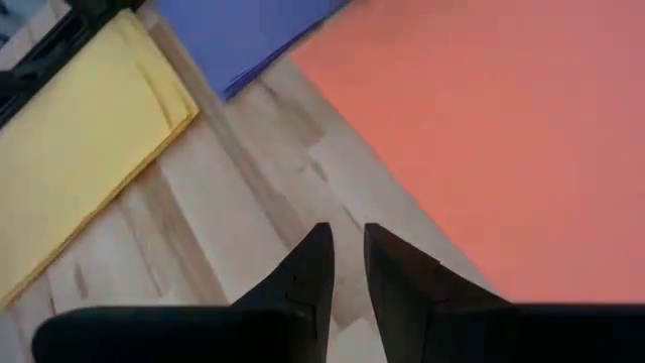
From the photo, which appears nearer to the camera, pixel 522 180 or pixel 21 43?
pixel 522 180

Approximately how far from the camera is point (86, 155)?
0.373m

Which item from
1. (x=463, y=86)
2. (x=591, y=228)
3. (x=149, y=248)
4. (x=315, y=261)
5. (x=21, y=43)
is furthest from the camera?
(x=21, y=43)

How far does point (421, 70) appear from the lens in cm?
27.0

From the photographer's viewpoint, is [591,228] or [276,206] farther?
[276,206]

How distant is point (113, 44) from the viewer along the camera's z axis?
412 millimetres

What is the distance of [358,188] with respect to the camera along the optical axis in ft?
0.859

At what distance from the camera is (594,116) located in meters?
0.217

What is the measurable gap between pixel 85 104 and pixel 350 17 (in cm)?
33.7

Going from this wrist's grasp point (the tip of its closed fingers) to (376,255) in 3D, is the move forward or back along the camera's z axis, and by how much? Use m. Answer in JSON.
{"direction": "back", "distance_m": 0.020}

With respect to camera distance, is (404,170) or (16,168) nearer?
(404,170)

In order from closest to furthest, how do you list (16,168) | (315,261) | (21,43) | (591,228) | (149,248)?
(315,261), (591,228), (149,248), (16,168), (21,43)

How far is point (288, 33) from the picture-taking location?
12.83 inches

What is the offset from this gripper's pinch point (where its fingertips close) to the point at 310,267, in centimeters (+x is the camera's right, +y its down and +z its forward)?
(-1.3, 0.0, -3.8)

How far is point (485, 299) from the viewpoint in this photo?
6.1 centimetres

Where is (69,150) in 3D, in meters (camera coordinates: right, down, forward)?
(-0.304, -0.039, 0.387)

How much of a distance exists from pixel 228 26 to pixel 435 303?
374 mm

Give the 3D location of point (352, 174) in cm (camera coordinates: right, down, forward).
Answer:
(2.3, -0.7, 26.6)

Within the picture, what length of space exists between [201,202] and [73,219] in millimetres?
162

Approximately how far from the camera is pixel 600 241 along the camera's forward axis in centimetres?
19.8

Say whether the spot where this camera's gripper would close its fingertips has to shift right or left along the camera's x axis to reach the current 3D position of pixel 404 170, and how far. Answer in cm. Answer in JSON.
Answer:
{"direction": "right", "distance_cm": 5.2}

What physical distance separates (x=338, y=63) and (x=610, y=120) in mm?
207

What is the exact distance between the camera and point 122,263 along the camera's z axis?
1.061 feet

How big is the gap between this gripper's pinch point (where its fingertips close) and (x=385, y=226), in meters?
0.143

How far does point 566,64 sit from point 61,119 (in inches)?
20.98

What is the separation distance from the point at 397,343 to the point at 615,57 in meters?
0.264

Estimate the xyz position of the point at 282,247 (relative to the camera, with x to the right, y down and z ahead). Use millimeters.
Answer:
(-34, 53, 270)
